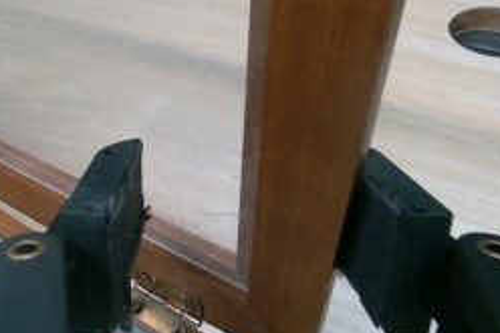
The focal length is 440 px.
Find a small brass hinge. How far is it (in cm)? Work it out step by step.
Pixel: (168, 309)
Edges: (152, 328), (173, 289)
Apparent size = sqrt((173 - 152)^2 + (328 - 289)^2) = 44 px
Real size ≈ 1.2 cm
Depth = focal length * real size / apparent size = 440 * 1.2 / 44 = 12.0 cm
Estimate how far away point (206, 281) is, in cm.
10.2
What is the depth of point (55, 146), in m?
0.134
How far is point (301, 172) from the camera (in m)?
0.073
